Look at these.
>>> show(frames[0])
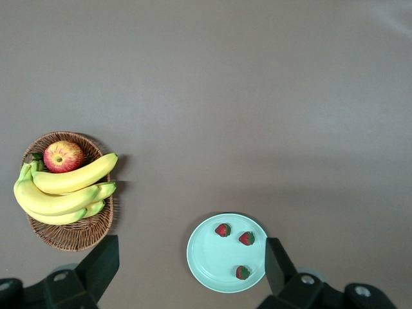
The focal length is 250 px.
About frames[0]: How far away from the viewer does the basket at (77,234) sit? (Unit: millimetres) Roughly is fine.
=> The range from the camera to the basket at (77,234) is 599mm.
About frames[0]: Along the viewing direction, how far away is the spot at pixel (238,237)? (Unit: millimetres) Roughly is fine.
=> The spot at pixel (238,237) is at a depth of 604mm.
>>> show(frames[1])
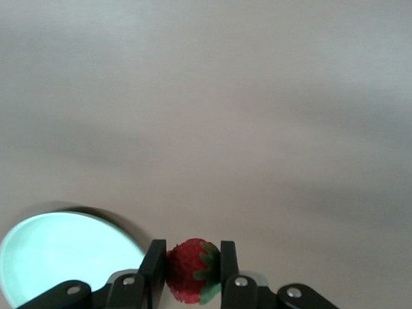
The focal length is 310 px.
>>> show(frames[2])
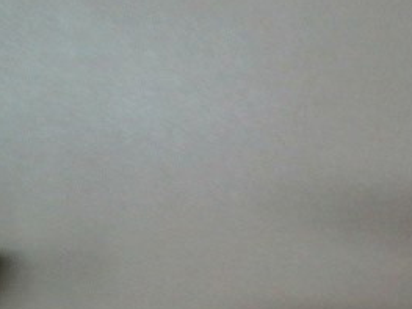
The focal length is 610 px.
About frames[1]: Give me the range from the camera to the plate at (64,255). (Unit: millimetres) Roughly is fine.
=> The depth of the plate at (64,255) is 383mm.
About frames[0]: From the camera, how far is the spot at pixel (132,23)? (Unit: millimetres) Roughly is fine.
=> The spot at pixel (132,23) has a depth from the camera of 558mm.
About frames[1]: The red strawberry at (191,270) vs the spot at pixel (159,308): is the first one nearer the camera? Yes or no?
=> Yes
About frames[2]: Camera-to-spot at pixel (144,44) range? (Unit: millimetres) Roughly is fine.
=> The picture puts the spot at pixel (144,44) at a depth of 396mm.
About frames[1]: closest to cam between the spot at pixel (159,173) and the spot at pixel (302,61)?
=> In the comparison between the spot at pixel (159,173) and the spot at pixel (302,61), the closer to the camera is the spot at pixel (302,61).
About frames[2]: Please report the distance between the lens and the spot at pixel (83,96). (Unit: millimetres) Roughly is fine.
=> From the lens, the spot at pixel (83,96) is about 403mm away.
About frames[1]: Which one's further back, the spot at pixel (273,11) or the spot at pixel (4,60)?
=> Measured from the camera, the farther of the spot at pixel (273,11) and the spot at pixel (4,60) is the spot at pixel (4,60).
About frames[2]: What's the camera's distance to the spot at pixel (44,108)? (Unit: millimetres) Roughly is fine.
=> From where the picture was taken, the spot at pixel (44,108) is about 408mm away.
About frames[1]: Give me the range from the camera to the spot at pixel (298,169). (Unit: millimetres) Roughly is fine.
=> The depth of the spot at pixel (298,169) is 321mm.
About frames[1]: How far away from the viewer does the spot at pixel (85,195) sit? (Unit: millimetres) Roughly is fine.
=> The spot at pixel (85,195) lies at roughly 360mm from the camera.
